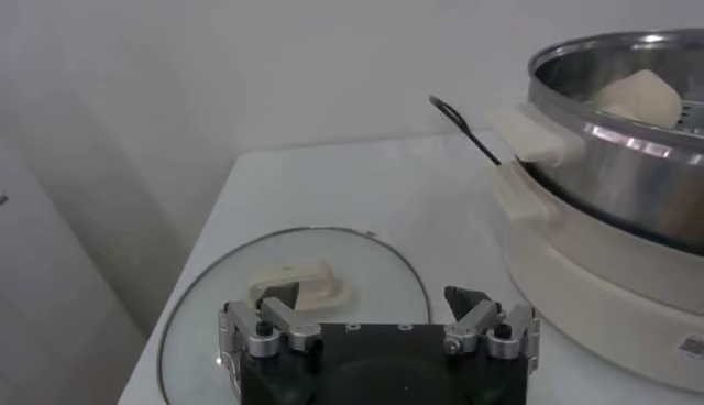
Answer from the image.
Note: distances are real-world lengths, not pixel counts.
1. What's the straight distance from pixel (x=54, y=53) over to pixel (x=495, y=144)? Tell me briefly.
Best guess: 76.5 centimetres.
2. Compared with pixel (x=550, y=226), is pixel (x=495, y=144) closer to the camera?
No.
3. From where the camera sits, does pixel (x=174, y=108) lie nearer than pixel (x=642, y=349)?
No.
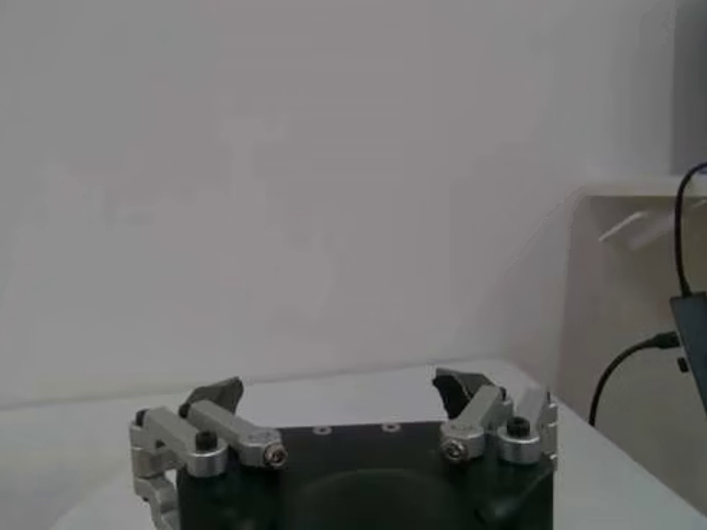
4. What's the straight distance from pixel (x=376, y=150) over to pixel (x=17, y=95)? Tell me briefly.
Best guess: 41.1 centimetres.
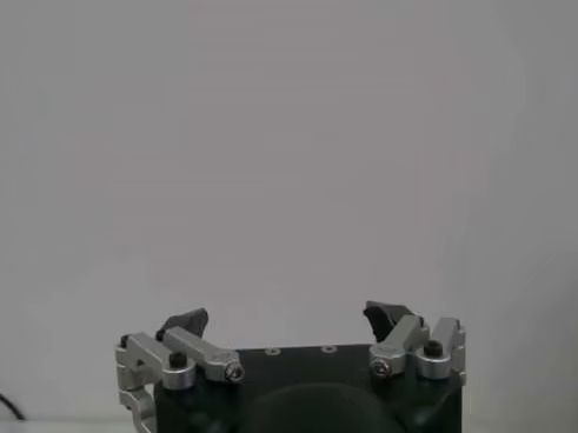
5. What's the straight distance from pixel (x=32, y=331) over to pixel (x=187, y=114)? Tell me briefly.
Best guess: 40.3 centimetres.
